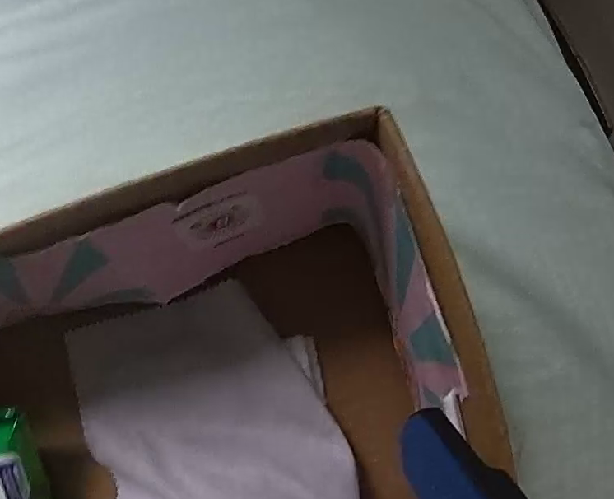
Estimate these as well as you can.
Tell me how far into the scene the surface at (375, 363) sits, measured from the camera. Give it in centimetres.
21.4 cm, roughly.
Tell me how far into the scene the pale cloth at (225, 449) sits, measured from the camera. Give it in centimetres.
19.9 cm, roughly.
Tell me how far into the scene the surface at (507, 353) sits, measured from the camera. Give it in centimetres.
22.2 cm, roughly.
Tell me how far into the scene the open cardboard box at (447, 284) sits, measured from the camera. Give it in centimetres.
13.3 cm, roughly.
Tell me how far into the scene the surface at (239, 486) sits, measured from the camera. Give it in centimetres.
19.1 cm, roughly.
